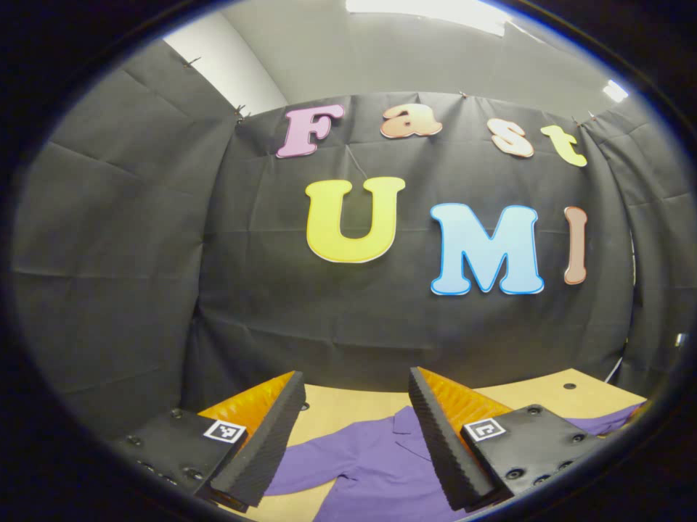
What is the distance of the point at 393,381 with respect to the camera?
630mm

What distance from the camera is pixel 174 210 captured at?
0.778 m

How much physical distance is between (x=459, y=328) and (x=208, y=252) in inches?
41.94

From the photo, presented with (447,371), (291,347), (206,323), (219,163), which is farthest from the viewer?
(219,163)

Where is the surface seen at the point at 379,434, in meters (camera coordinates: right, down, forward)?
(0.065, 0.438, 0.374)

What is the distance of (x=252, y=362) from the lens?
777 mm

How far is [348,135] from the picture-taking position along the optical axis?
0.872m

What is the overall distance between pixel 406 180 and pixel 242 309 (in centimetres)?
82.6

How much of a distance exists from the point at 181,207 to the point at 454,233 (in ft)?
3.618

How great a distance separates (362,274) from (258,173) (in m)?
0.716

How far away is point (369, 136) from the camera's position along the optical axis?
0.844 metres

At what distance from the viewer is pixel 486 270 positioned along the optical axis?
607mm

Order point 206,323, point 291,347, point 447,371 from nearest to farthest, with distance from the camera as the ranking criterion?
1. point 447,371
2. point 291,347
3. point 206,323

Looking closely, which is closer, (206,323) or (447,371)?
(447,371)

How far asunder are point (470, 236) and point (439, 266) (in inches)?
5.71

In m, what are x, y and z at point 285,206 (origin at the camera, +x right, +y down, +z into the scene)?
(-0.246, -0.240, 0.862)

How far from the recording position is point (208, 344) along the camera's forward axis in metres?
0.847

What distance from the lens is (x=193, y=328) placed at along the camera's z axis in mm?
853

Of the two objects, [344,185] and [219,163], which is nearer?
[344,185]

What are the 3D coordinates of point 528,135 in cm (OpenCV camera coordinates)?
(76.8, -63.1, 62.5)

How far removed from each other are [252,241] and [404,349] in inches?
28.30

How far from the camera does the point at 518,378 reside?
21.66 inches

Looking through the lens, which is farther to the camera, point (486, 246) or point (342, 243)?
point (342, 243)
